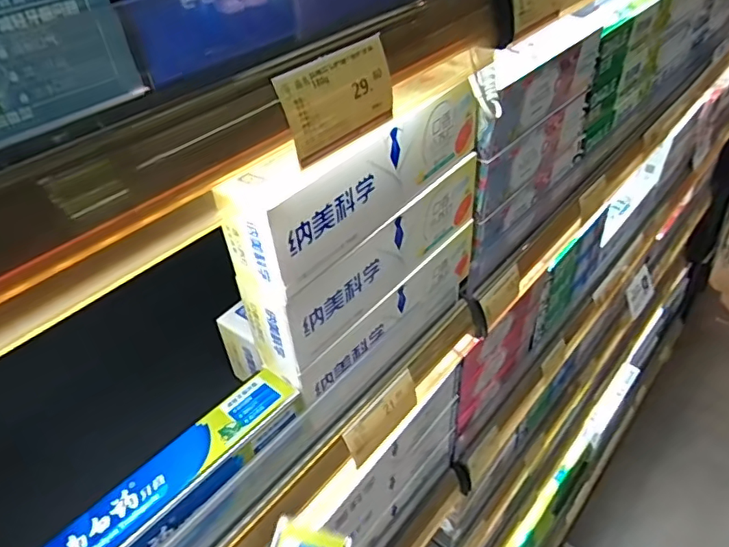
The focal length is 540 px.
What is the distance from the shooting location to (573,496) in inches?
55.33

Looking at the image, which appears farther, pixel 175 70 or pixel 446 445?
pixel 446 445

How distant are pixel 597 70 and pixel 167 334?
500 mm

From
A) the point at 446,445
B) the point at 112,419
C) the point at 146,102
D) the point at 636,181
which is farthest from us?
the point at 636,181

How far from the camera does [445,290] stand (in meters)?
0.44

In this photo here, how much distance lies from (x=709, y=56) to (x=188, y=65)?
90.6 centimetres

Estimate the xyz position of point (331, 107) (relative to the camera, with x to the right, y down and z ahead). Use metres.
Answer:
(-0.014, -0.071, 0.233)

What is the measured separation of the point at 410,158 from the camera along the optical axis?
13.28 inches

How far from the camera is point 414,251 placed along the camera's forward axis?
38.4 centimetres

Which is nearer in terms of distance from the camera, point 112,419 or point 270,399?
point 270,399

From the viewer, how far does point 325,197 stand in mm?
284

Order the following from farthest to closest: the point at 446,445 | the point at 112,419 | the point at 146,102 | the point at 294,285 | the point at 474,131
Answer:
1. the point at 446,445
2. the point at 112,419
3. the point at 474,131
4. the point at 294,285
5. the point at 146,102

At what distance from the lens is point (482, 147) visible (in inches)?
15.99

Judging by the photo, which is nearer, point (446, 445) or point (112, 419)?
point (112, 419)

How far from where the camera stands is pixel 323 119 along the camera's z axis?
0.23 metres

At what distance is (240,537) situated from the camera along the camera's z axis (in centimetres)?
33.0

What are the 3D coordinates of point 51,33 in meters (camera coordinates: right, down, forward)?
(-0.092, -0.070, 0.159)

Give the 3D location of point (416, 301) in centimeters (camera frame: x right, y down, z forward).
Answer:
(4.0, 2.1, 41.8)

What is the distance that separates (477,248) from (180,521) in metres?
0.30

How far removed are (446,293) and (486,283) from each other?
0.06 m

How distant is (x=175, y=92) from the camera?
0.20m

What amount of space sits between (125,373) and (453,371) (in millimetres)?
316

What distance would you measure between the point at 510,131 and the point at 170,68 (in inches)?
11.48
